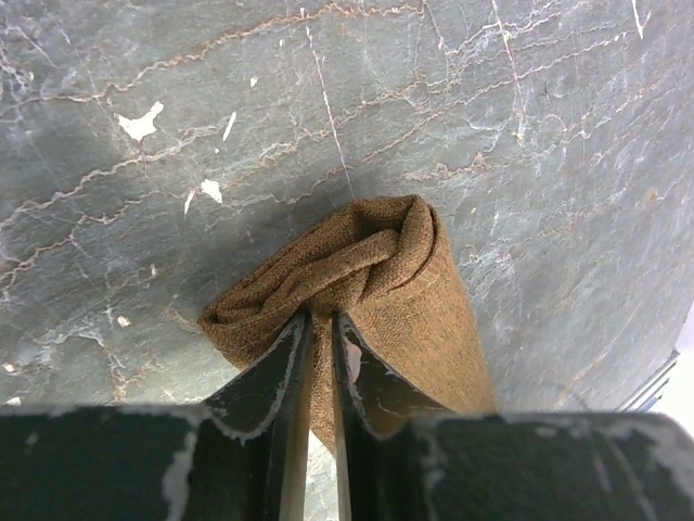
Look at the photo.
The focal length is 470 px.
Input: So how far away from us is the surface at x=56, y=256 in this picture? Answer in millimeters. Answer in JSON.
Output: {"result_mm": 106}
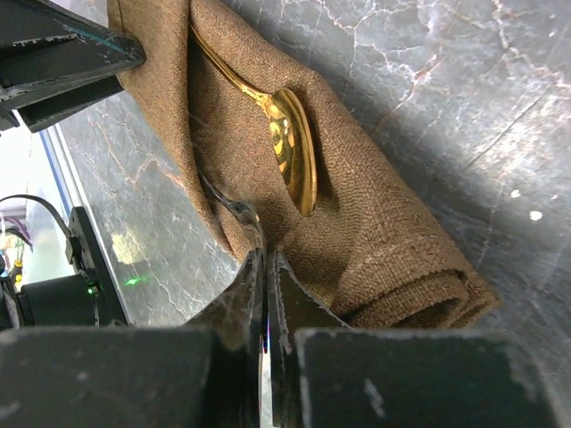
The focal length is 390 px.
Input: So how far away from us is the surface at x=186, y=315 in this picture? Answer in millimeters. Answer in JSON.
Output: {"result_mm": 256}
